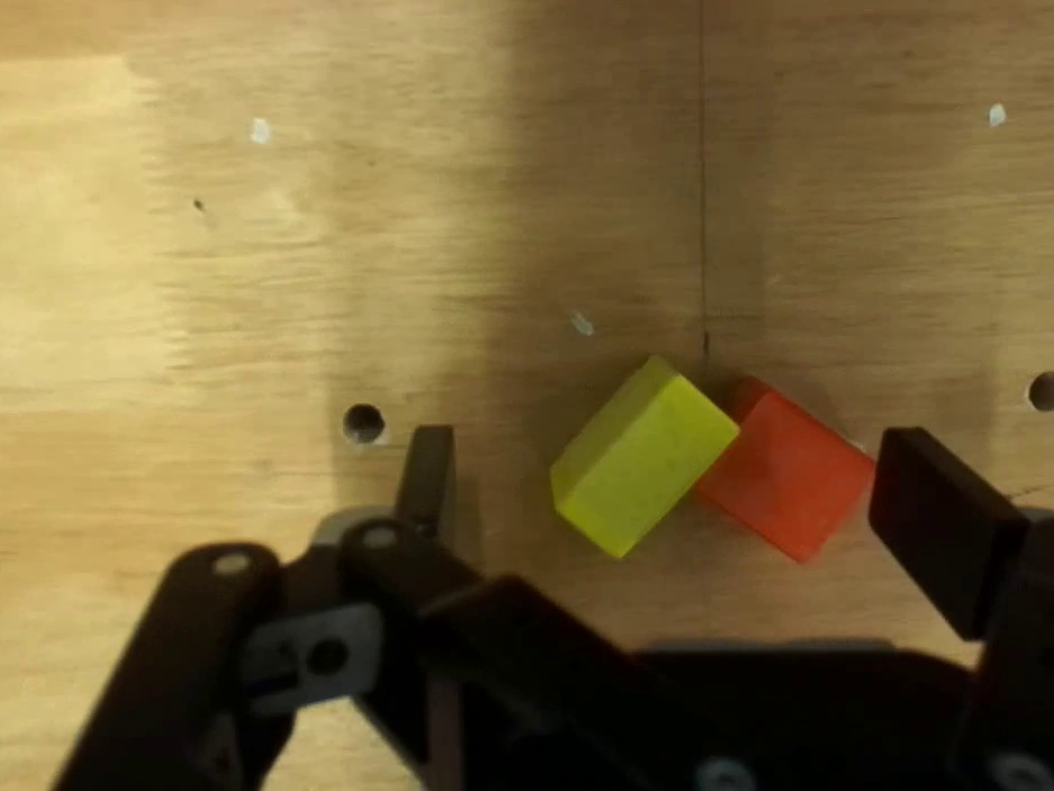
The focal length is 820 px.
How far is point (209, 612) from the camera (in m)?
0.097
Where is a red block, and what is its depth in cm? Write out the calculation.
Pixel: (789, 480)
Edge pixels: (745, 522), (815, 419)
Span in the image = sqrt((815 - 745)^2 + (522 - 419)^2) = 125 px
Real span ≈ 2.7 cm
Depth = focal length * real span / span in the image = 820 * 2.7 / 125 = 17.7 cm
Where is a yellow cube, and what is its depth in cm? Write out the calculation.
Pixel: (650, 444)
Edge pixels: (574, 525), (698, 390)
Span in the image = sqrt((698 - 574)^2 + (525 - 390)^2) = 183 px
Real span ≈ 3.7 cm
Depth = focal length * real span / span in the image = 820 * 3.7 / 183 = 16.6 cm
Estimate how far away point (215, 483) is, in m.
0.194
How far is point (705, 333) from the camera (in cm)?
18.8
